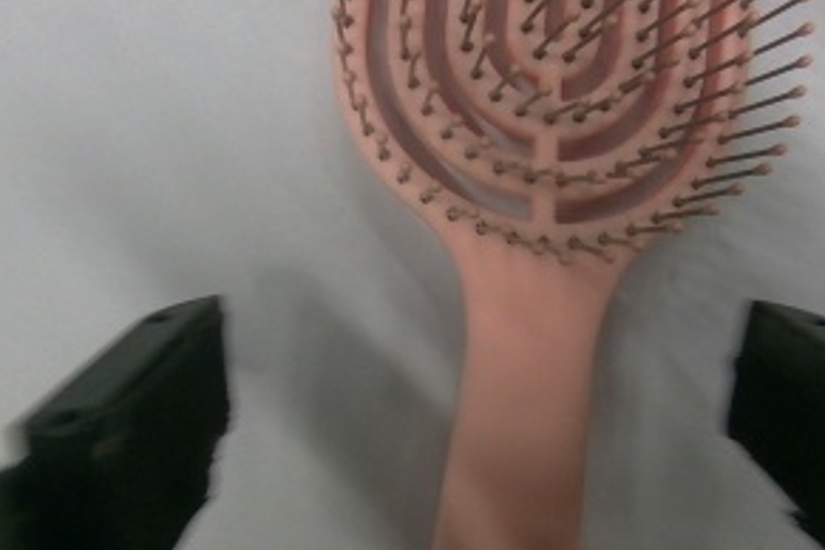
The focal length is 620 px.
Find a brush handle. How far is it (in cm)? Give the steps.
Pixel: (511, 517)
Opposite edges: (451, 439), (586, 452)
Span in the image = √((586 − 451)² + (452 − 439)²) = 136 px
Physical span ≈ 2.1 cm
Distance from the camera = focal length × physical span / span in the image = 620 × 2.1 / 136 = 9.6 cm
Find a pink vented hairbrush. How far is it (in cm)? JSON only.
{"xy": [565, 114], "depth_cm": 9.6}
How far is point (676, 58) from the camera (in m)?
0.10
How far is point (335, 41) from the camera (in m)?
0.11
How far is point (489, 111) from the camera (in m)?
0.10
